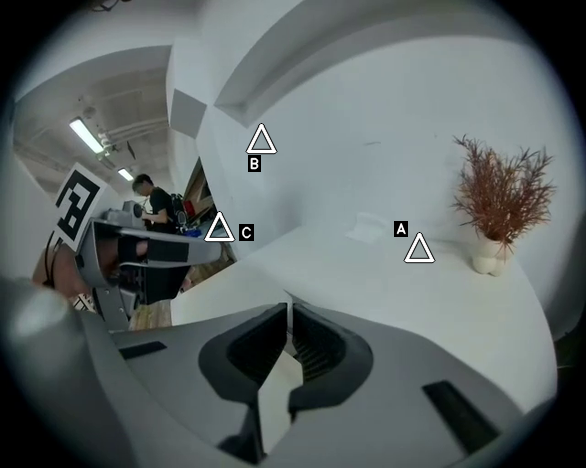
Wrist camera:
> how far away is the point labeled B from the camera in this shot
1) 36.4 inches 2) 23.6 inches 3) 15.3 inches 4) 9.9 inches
2
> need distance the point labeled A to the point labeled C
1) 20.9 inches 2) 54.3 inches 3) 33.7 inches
2
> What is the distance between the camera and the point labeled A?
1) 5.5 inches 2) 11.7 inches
2
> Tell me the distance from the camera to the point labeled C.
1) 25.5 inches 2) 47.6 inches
2
